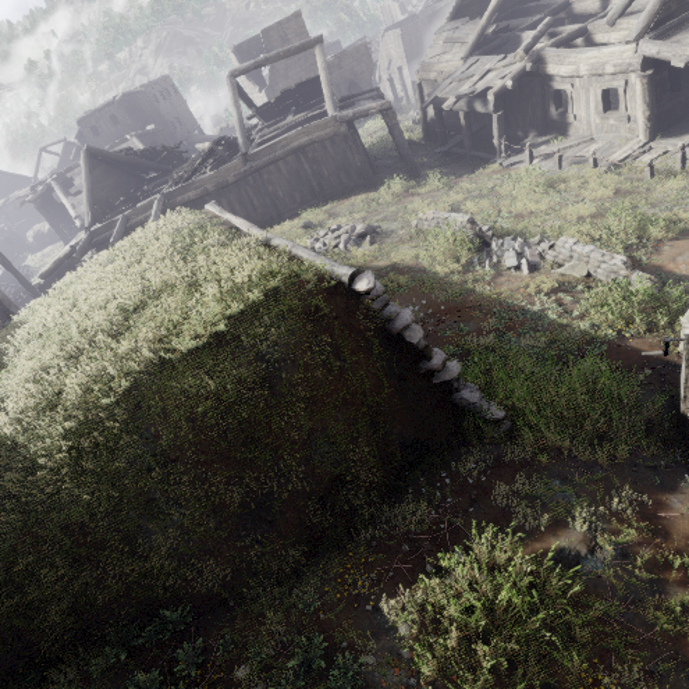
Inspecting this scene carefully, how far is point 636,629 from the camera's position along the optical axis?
4.25m

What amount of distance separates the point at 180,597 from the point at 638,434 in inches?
238

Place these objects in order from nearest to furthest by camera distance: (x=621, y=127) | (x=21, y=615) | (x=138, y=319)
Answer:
(x=21, y=615)
(x=138, y=319)
(x=621, y=127)

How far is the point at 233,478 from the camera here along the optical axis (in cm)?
542

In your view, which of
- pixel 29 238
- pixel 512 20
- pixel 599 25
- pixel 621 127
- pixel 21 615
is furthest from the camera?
pixel 29 238

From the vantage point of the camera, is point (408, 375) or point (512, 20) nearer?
point (408, 375)

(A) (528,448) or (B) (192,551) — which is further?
(A) (528,448)

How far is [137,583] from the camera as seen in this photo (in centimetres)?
513

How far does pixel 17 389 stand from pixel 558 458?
7.46m

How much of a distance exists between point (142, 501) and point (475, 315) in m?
7.26

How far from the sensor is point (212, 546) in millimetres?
5308

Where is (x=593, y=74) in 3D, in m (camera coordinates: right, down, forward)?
(8.94, -9.70, 16.29)

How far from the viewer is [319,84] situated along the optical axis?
26.1 metres

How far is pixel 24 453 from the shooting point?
5365mm

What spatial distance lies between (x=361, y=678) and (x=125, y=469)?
11.1 feet

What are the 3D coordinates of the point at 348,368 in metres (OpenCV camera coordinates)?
(0.05, 0.31, 5.79)

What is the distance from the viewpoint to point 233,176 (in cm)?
2111

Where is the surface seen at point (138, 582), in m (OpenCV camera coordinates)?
(-2.41, 2.78, 5.14)

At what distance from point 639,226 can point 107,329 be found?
39.0 ft

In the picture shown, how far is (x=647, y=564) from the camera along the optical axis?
4725mm

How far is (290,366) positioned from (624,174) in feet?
48.6

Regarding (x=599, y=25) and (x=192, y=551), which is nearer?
(x=192, y=551)

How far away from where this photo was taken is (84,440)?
525 centimetres
